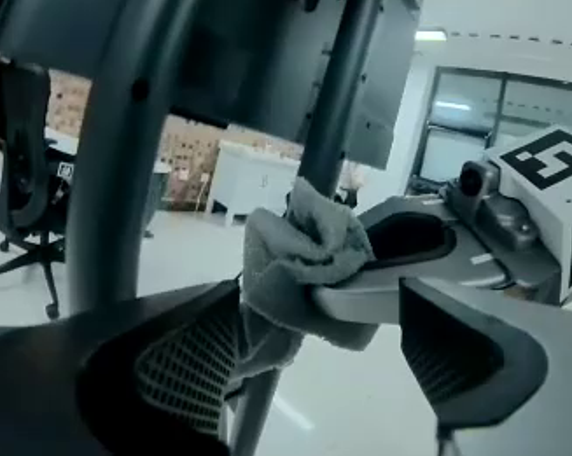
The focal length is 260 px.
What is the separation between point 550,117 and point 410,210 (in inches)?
157.14

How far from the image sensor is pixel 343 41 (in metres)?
0.239

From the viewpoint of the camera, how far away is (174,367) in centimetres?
6.5

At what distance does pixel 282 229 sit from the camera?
5.29 inches

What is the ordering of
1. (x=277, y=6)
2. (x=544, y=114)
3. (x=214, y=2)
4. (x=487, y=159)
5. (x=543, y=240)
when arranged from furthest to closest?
(x=544, y=114) → (x=277, y=6) → (x=214, y=2) → (x=487, y=159) → (x=543, y=240)

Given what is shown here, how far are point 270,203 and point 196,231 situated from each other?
0.939 m

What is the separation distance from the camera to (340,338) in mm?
156

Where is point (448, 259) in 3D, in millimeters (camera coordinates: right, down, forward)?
(86, 21, 130)

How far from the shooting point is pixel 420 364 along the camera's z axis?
0.082 m

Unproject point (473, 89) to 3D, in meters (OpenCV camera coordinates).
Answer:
(2.559, -1.768, 2.710)

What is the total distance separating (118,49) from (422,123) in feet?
12.515

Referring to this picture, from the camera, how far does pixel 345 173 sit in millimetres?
2779

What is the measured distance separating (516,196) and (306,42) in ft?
1.046

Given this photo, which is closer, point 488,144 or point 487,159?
point 487,159

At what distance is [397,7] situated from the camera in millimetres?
444

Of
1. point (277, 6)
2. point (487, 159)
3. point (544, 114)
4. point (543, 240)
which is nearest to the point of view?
point (543, 240)

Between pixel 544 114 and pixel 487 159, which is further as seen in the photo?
pixel 544 114

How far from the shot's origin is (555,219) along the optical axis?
0.305ft

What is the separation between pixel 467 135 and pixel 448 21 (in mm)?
1512

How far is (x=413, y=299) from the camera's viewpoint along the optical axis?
0.081 metres

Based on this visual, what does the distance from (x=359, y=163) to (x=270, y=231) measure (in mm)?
434

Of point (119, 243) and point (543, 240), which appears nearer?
point (543, 240)

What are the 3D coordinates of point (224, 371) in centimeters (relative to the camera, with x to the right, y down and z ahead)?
(-2.2, 5.0, 9.2)
